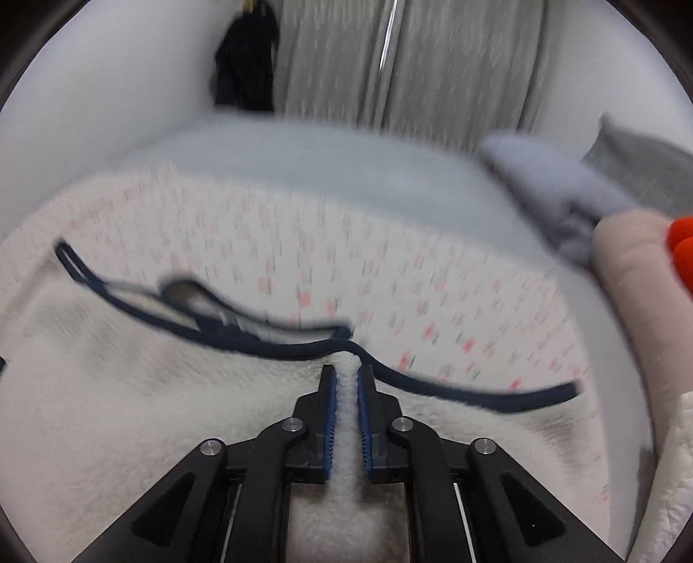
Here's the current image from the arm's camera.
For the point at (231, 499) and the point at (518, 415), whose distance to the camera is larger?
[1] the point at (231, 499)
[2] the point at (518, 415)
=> 2
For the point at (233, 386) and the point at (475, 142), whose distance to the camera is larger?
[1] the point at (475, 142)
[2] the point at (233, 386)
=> 1
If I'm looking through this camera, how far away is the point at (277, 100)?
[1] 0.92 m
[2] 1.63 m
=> 2
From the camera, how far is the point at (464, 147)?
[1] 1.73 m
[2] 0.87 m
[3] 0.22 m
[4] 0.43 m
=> 1
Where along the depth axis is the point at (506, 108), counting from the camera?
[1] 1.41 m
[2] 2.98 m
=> 1
